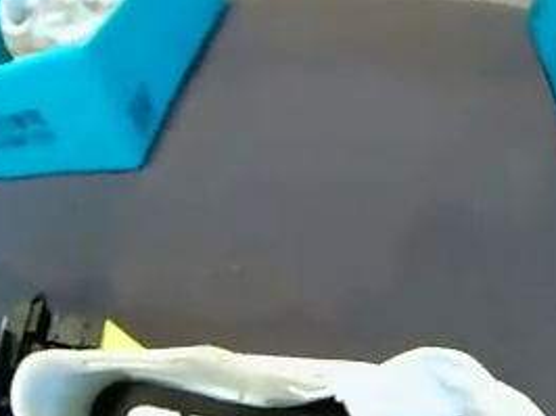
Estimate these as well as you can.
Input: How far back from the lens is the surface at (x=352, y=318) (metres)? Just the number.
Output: 0.292
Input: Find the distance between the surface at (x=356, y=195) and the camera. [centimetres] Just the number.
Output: 35.1
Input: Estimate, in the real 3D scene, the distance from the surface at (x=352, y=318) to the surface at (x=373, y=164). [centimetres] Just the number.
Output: 13.9
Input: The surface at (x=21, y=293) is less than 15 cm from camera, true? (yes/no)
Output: no
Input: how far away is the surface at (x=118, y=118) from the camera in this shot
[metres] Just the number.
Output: 0.364
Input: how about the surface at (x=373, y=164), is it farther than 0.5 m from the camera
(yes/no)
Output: no
